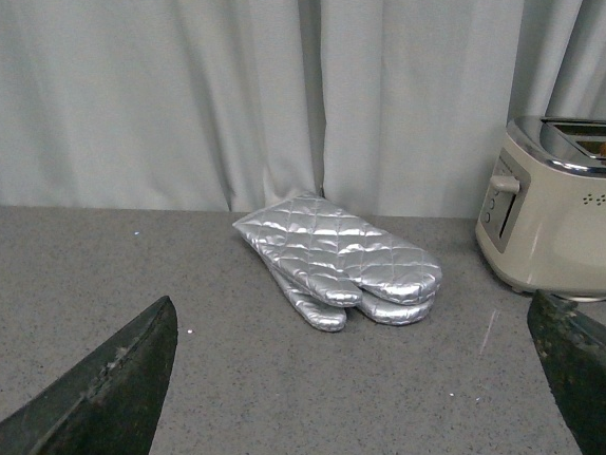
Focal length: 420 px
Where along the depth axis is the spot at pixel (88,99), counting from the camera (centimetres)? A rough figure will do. About 59 cm
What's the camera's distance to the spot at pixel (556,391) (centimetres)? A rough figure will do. About 9 cm
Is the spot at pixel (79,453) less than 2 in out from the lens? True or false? False
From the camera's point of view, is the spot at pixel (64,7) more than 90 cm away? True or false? False
